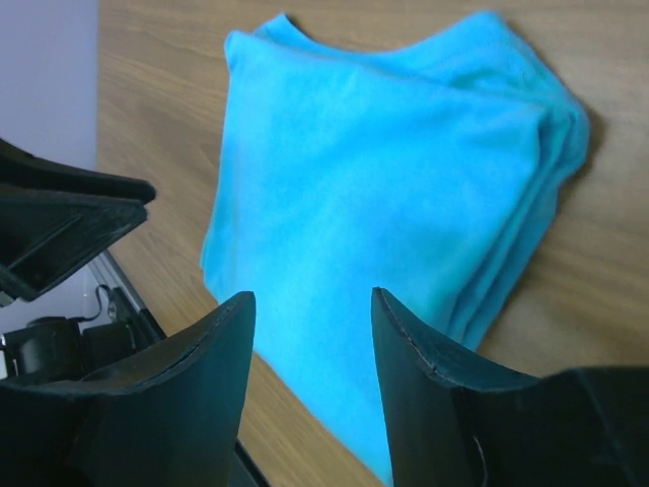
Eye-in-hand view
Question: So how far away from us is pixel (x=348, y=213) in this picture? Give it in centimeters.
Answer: 21

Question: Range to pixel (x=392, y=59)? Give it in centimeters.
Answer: 20

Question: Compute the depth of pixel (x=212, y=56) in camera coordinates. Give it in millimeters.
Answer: 343

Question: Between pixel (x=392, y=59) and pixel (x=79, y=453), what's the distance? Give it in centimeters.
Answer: 20

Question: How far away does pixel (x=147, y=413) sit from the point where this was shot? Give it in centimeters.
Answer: 6

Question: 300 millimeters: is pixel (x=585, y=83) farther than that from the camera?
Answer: no

